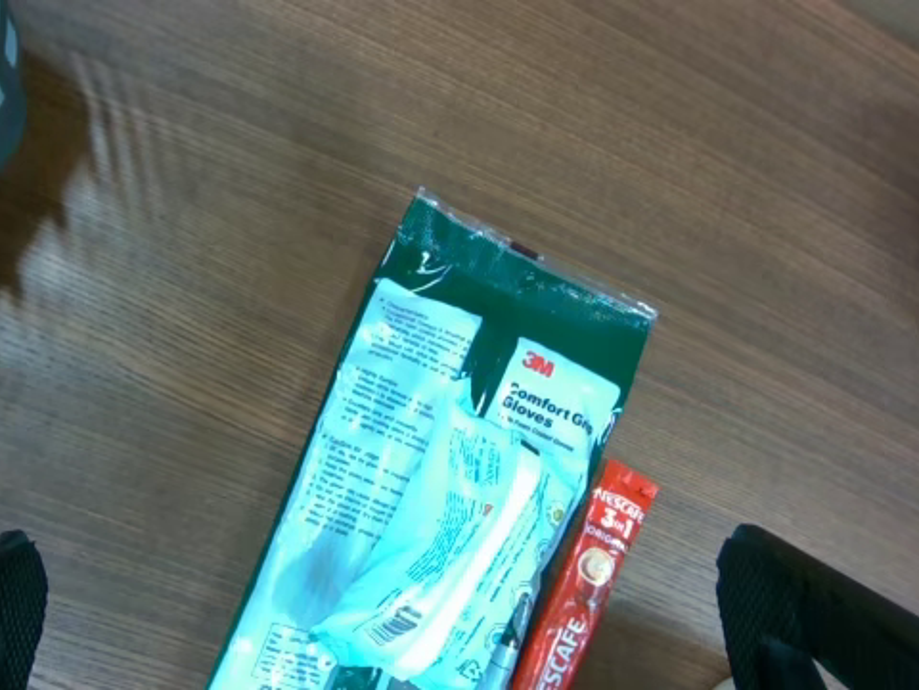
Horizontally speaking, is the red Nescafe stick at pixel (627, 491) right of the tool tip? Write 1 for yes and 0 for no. 1
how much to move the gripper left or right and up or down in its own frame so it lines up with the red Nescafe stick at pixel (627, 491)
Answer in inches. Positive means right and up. (4.5, -5.0)
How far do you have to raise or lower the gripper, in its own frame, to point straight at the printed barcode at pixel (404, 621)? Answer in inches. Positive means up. -5.1
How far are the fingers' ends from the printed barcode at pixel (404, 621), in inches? 6.4
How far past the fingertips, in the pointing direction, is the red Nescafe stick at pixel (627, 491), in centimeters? 17.2
